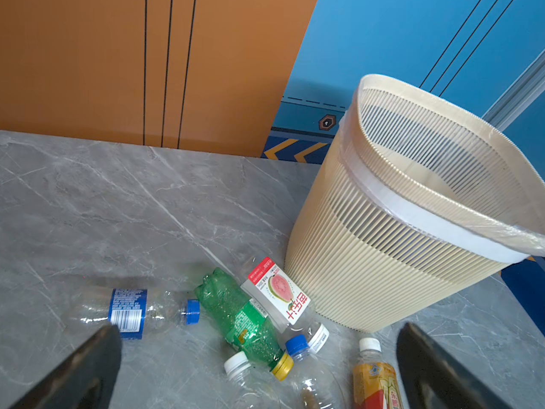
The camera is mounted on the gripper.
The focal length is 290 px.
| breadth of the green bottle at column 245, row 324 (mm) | 60 |
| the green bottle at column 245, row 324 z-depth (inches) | 15 |
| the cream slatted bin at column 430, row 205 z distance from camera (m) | 0.27 |
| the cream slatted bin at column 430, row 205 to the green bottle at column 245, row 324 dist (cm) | 26 |
